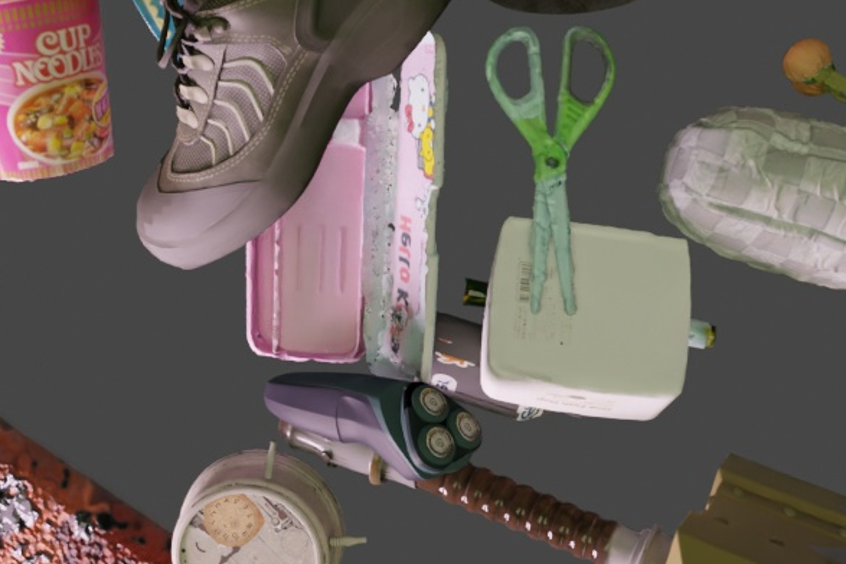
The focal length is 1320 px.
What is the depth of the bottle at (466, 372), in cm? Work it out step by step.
Edge pixels: (428, 370), (551, 411)
Actual size parallel to the image plane ≈ 7.5 cm
Size in pixels = √((551 − 428)² + (411 − 370)²) = 130 px
Distance = focal length × actual size ÷ size in pixels = 1320 × 7.5 ÷ 130 = 76.2 cm
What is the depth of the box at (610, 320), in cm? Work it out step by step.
Edge pixels: (483, 319), (691, 319)
Actual size parallel to the image plane ≈ 11.6 cm
Size in pixels = 691 − 483 = 208 px
Distance = focal length × actual size ÷ size in pixels = 1320 × 11.6 ÷ 208 = 73.6 cm
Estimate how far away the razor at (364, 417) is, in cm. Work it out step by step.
Edge pixels: (278, 376), (468, 464)
Actual size parallel to the image plane ≈ 11.4 cm
Size in pixels = √((468 − 278)² + (464 − 376)²) = 209 px
Distance = focal length × actual size ÷ size in pixels = 1320 × 11.4 ÷ 209 = 72.0 cm
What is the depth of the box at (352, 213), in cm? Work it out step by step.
Edge pixels: (429, 32), (409, 381)
Actual size parallel to the image plane ≈ 19.9 cm
Size in pixels = √((429 − 409)² + (381 − 32)²) = 350 px
Distance = focal length × actual size ÷ size in pixels = 1320 × 19.9 ÷ 350 = 75.1 cm
